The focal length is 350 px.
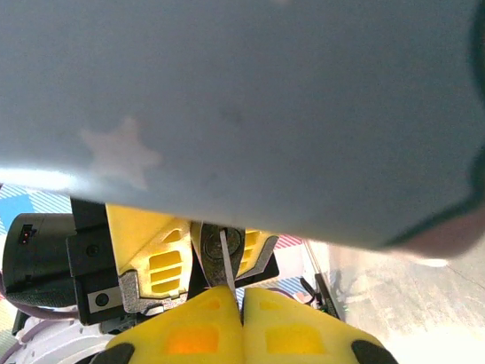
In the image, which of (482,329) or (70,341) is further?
(70,341)

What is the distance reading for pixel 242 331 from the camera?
0.223 feet

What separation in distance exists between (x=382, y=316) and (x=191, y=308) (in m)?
0.244

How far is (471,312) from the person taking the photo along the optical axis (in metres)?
0.144

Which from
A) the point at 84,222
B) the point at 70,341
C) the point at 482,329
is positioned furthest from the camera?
the point at 70,341

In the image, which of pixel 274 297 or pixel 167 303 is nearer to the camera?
pixel 274 297

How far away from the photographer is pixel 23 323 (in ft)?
1.353

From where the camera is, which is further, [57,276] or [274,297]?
[57,276]

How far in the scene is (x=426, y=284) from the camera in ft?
0.594

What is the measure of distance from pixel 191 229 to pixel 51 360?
1.186ft

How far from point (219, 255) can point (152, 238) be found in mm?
23

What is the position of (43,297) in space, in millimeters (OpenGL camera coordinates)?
(-130, -75, -225)

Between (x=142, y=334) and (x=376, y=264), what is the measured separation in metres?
0.230

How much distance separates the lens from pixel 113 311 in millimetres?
166

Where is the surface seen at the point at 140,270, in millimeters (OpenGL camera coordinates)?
(-36, -31, -122)

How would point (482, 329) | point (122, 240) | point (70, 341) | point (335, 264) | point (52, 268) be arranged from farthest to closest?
point (335, 264) → point (70, 341) → point (52, 268) → point (482, 329) → point (122, 240)

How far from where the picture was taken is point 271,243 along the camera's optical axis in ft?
0.483

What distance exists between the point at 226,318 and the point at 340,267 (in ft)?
1.174

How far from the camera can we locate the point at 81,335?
337 millimetres

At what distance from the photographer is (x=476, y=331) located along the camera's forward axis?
143 millimetres

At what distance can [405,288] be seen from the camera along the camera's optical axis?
0.213 metres

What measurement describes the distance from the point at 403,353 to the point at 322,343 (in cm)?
21.7

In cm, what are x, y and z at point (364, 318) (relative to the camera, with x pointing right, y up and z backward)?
(11.7, -13.1, -33.9)
